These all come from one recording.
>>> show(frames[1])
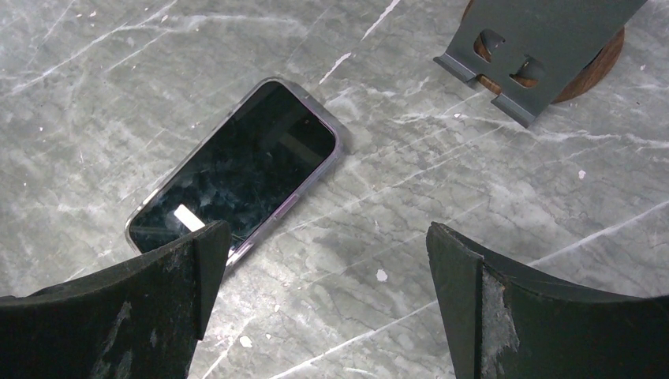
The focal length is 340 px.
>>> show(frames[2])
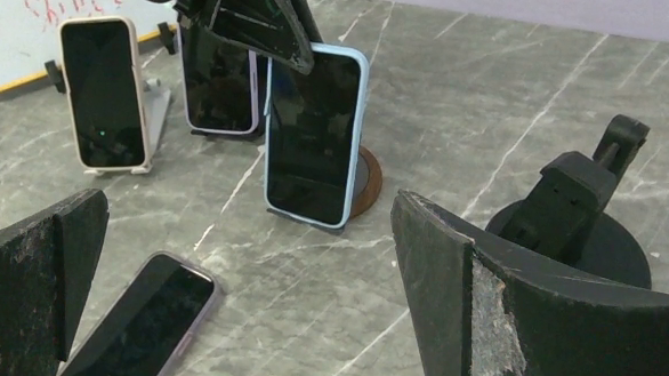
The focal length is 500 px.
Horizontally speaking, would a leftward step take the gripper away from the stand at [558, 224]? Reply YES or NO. YES
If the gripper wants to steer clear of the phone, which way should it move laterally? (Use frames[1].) right
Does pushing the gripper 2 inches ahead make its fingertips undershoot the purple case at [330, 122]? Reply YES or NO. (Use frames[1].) YES
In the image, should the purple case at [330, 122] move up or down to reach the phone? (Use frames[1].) down
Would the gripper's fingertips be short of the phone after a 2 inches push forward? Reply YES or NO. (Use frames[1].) YES
